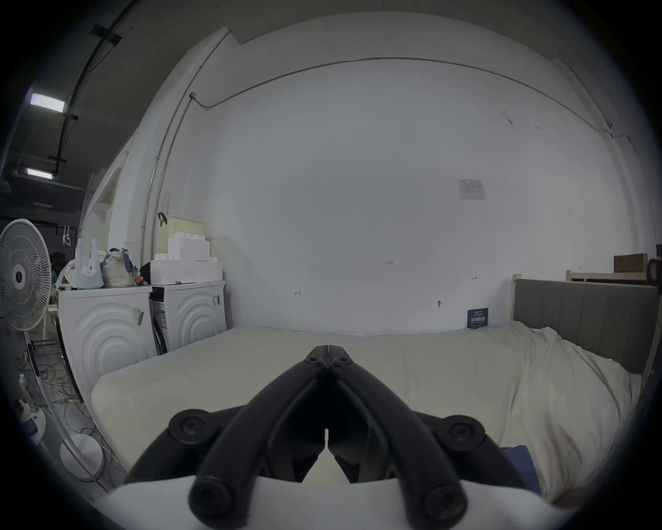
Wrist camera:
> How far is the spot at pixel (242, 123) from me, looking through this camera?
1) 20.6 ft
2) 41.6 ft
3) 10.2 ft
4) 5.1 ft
4
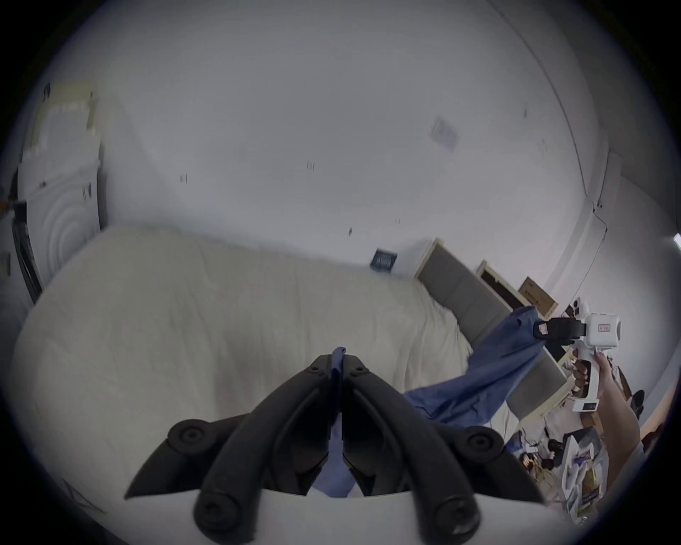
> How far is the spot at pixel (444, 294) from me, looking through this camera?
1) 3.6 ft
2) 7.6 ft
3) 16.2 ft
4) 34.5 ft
1
